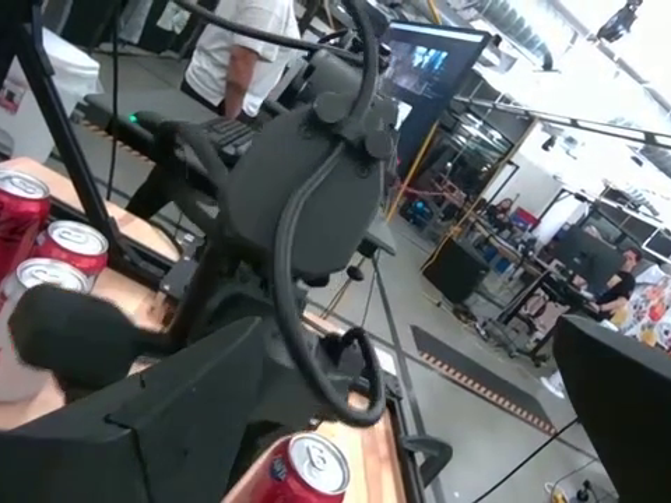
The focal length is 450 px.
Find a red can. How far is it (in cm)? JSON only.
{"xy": [305, 477], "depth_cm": 31.4}
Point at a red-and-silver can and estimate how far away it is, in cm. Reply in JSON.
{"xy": [0, 379], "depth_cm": 38.5}
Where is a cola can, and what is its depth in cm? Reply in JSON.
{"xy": [71, 243], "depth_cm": 44.1}
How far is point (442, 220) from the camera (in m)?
5.360
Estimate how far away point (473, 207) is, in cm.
526.0
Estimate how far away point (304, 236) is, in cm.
18.3
